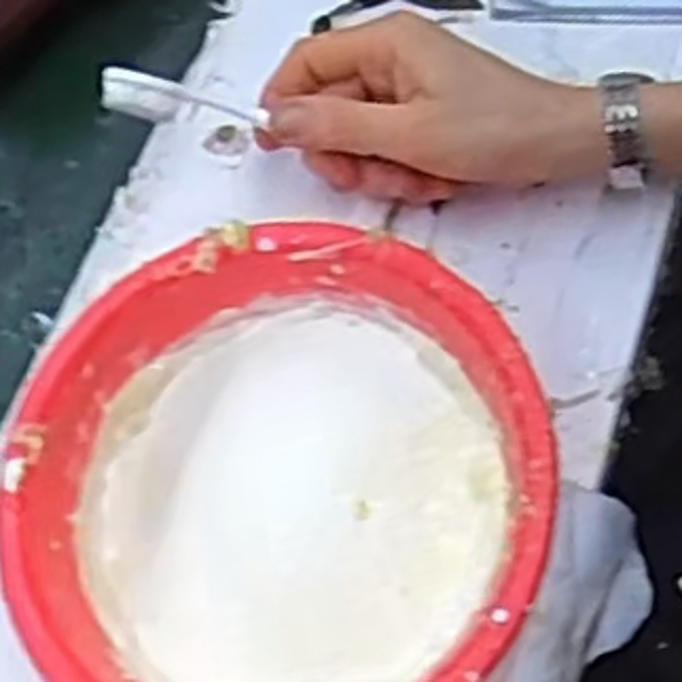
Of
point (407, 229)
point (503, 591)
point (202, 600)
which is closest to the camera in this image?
point (503, 591)

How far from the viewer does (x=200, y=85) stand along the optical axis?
0.60m

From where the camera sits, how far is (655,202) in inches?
21.41

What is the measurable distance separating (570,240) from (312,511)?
0.541ft

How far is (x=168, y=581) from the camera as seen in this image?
49.0cm

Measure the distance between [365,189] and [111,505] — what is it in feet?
0.55

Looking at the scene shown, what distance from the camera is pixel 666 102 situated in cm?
49.9

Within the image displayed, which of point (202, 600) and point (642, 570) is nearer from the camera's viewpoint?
point (202, 600)

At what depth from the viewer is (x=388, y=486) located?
1.619 feet

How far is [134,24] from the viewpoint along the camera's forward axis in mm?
661

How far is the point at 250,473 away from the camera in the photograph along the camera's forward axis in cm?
50.2

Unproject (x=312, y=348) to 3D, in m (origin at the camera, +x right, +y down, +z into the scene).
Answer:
(-0.011, 0.002, 0.513)

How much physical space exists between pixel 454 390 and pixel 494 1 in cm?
21.3

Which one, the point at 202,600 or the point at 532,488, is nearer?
the point at 532,488

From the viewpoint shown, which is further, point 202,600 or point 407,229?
point 407,229

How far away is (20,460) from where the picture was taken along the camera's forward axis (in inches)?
18.04

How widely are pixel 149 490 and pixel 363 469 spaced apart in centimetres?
8.4

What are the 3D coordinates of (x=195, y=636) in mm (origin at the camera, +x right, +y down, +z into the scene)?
(-52, 107, 479)

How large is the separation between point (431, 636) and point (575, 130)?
0.678 feet

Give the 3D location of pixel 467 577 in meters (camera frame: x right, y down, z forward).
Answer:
(0.047, 0.086, 0.470)

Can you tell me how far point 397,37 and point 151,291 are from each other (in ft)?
0.49

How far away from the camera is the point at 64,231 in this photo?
0.61m

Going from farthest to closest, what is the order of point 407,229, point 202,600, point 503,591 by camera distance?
1. point 407,229
2. point 202,600
3. point 503,591
